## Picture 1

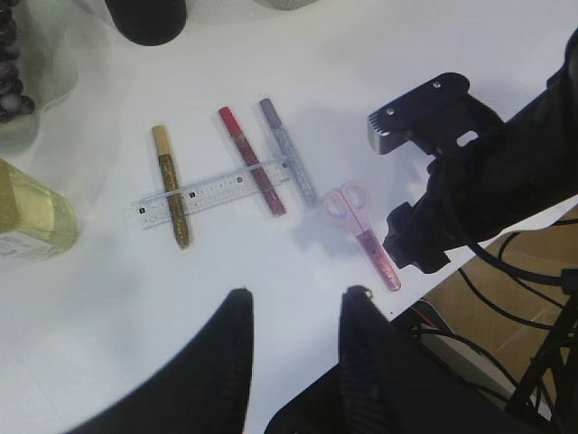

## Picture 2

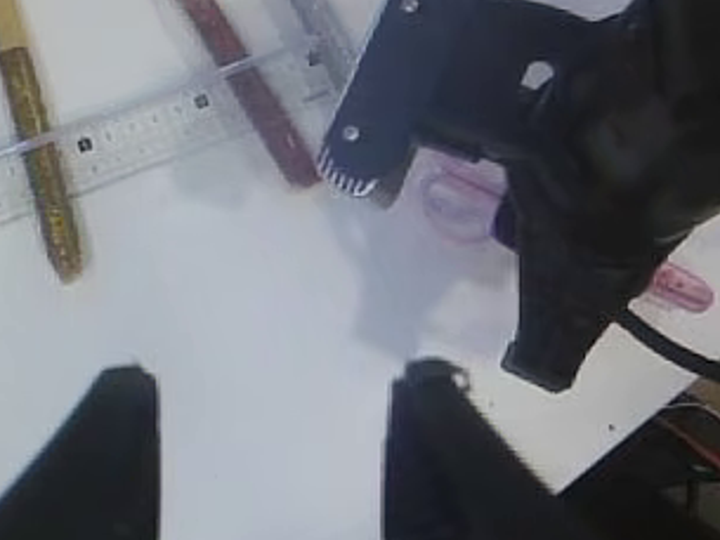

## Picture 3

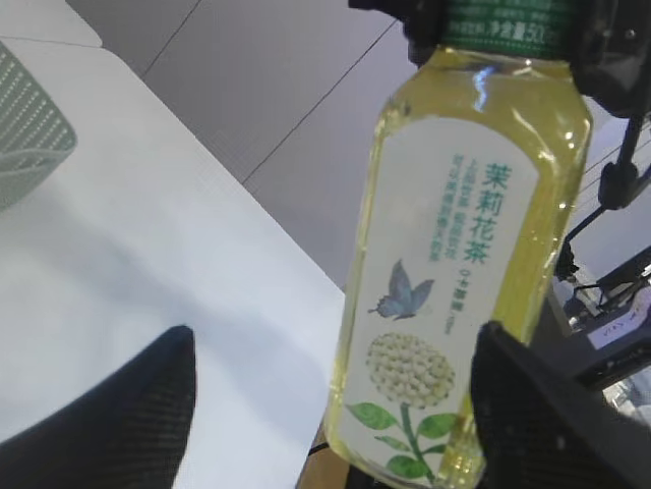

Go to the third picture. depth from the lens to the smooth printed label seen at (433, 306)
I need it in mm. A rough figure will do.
138 mm
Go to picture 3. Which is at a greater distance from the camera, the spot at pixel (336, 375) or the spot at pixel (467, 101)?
The spot at pixel (336, 375)
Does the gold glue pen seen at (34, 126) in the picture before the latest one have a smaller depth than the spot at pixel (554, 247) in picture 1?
Yep
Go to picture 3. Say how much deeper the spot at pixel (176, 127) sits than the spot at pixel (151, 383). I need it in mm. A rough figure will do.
699 mm
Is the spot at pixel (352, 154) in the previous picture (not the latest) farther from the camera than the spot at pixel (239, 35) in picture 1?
Nope
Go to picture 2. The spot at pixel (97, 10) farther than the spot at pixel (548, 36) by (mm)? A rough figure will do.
144 mm
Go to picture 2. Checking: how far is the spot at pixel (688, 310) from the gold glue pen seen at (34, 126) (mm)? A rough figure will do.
273 mm
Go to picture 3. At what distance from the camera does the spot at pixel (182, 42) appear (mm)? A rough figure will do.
1052 mm
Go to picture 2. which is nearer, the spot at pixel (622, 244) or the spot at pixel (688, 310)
The spot at pixel (622, 244)
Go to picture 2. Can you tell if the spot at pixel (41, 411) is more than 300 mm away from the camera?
Yep
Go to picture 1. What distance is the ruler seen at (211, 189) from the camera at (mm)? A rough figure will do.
457 mm
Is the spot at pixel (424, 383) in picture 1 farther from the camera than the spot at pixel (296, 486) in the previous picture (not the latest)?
Nope
